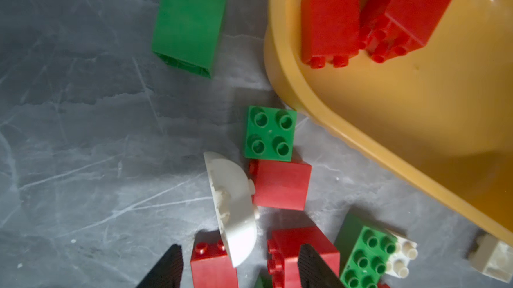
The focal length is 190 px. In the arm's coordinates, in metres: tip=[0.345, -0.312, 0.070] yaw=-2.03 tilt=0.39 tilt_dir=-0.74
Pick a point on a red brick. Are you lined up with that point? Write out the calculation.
Red brick: pixel (214, 273)
Going straight down, the gripper lands at: (239, 237)
Error right in the image: about -0.015 m
Error up in the image: about -0.037 m
Image right, in the arm's axes = (cos(yaw), sin(yaw)) = (cos(-2.03), sin(-2.03)) = (-0.443, -0.896)
Image up, in the arm's axes = (-sin(yaw), cos(yaw)) = (0.896, -0.443)
Move = error right * image right + error up * image up = -0.015 * (-0.443, -0.896) + (-0.037) * (0.896, -0.443) = (-0.027, 0.030) m
Target = tip + move = (0.345, -0.312) + (-0.027, 0.030) = (0.318, -0.282) m
Distance to move = sqrt((-0.027)^2 + 0.030^2) = 0.040 m
Lined up (within 0.02 m)? 0.040 >= 0.02, so no
